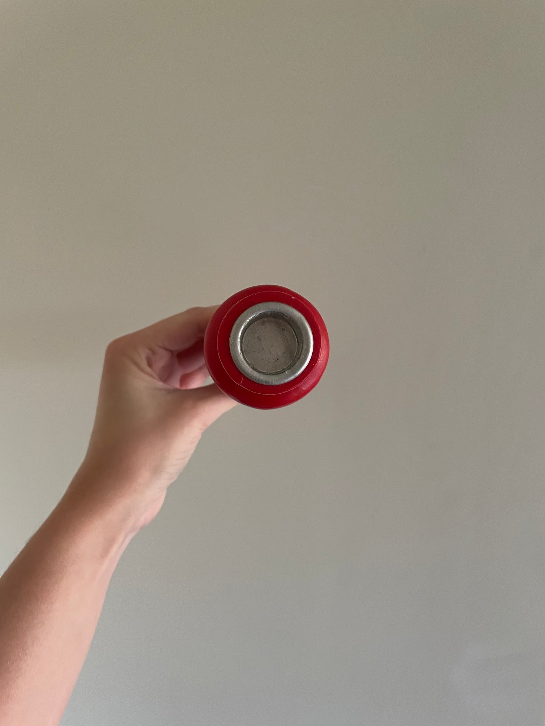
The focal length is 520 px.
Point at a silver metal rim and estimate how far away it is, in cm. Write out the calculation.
Position in the image: (297, 329)
Edges: (229, 338), (313, 346)
Size in pixels = √((313 − 229)² + (346 − 338)²) = 84 px
Real size ≈ 4.4 cm
Distance from the camera = focal length × real size / size in pixels = 520 × 4.4 / 84 = 27.2 cm
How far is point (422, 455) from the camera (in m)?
0.41
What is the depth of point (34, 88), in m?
0.41
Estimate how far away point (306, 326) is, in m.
0.27
